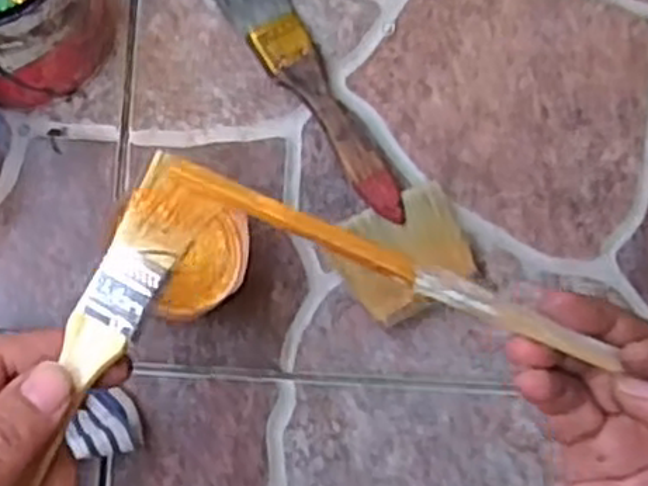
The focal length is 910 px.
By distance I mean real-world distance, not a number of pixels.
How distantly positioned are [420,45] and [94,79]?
189mm

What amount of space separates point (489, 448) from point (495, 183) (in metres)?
0.140

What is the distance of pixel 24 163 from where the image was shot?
0.485 meters

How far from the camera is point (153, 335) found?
476mm

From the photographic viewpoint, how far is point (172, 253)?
0.294 m

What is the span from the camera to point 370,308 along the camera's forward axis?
497 millimetres

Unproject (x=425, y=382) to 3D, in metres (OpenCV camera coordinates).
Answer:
(0.049, 0.071, 0.512)

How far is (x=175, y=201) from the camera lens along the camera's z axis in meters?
0.300

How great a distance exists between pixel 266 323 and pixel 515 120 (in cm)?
18.3

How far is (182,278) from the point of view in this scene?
0.465 m

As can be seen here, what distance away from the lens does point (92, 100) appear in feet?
1.624

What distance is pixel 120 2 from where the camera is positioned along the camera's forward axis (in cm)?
50.3

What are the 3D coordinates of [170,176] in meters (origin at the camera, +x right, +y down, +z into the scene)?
(-0.053, -0.023, 0.303)

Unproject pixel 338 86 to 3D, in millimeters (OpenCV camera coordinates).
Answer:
(5, -90, 518)

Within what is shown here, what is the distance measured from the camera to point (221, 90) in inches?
19.98
